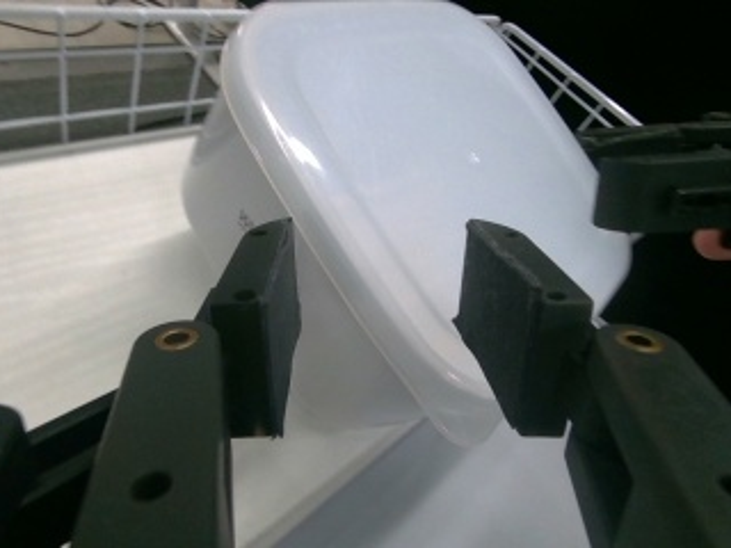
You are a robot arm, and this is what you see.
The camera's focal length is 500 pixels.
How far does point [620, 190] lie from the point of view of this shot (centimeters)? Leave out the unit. 14.6
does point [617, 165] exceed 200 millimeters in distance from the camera no
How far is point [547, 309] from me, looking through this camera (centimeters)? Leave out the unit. 7.7
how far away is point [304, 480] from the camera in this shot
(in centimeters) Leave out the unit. 32.6
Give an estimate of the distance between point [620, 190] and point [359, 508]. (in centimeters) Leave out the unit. 28.2
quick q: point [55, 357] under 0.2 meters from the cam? no
